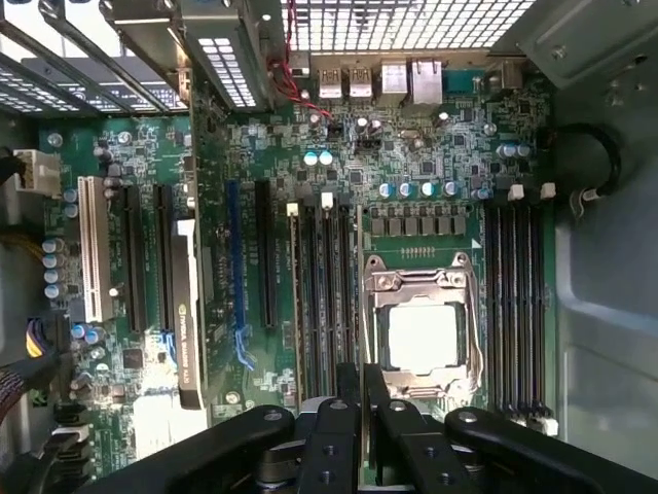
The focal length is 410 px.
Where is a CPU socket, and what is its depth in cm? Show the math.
Position in the image: (422, 311)
Opposite edges: (420, 270), (425, 398)
Span in pixels = sqrt((425 - 420)^2 + (398 - 270)^2) = 128 px
Real span: about 8.2 cm
Distance = focal length * real span / span in pixels = 410 * 8.2 / 128 = 26.3 cm
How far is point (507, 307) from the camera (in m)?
0.26
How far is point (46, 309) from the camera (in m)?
0.25
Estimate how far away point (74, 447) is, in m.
0.25
